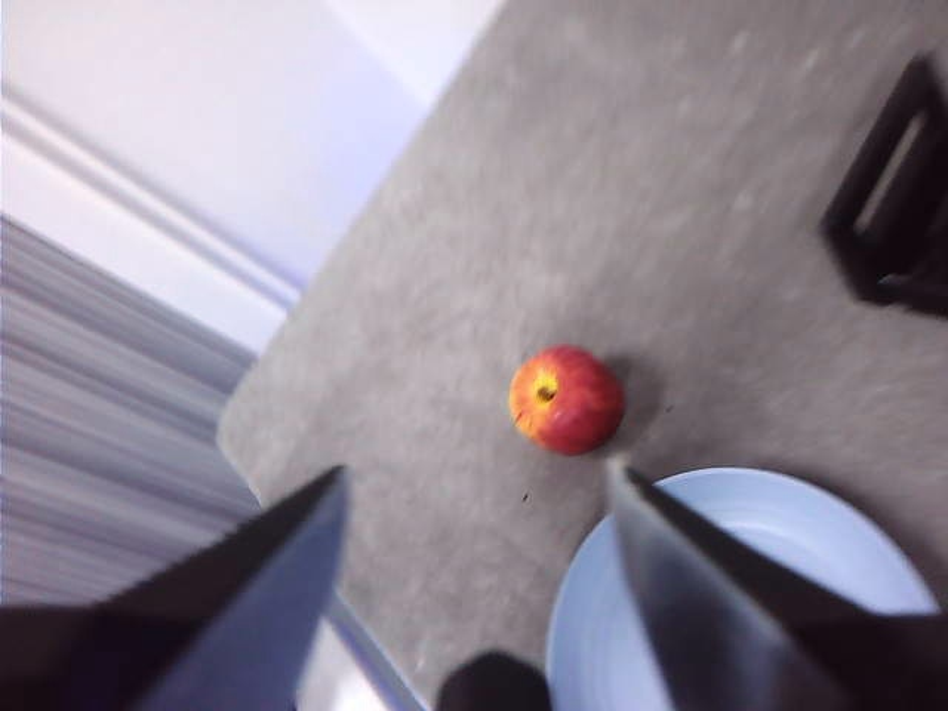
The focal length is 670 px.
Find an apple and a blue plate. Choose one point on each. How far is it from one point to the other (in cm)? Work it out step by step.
Apple: pixel (568, 400), depth: about 42.9 cm
Blue plate: pixel (600, 659), depth: about 40.2 cm
Difference across the image: about 15.4 cm
Depth difference = 42.9 - 40.2 = 2.7 cm
Straight-line distance = sqrt(difference across the image^2 + depth difference^2) = sqrt(15.4^2 + 2.7^2) = 15.6 cm
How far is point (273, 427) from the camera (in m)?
0.762
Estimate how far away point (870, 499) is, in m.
0.349
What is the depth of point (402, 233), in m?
0.781
